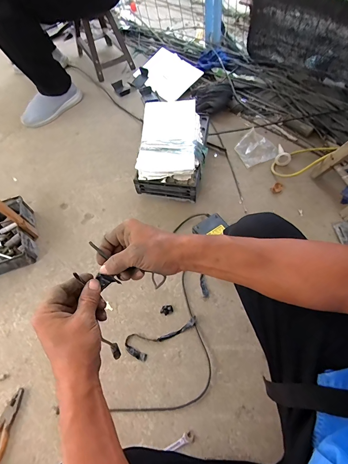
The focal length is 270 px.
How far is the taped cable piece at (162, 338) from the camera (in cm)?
69.3
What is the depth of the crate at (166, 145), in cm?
87.1
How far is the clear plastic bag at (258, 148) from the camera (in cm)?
92.8
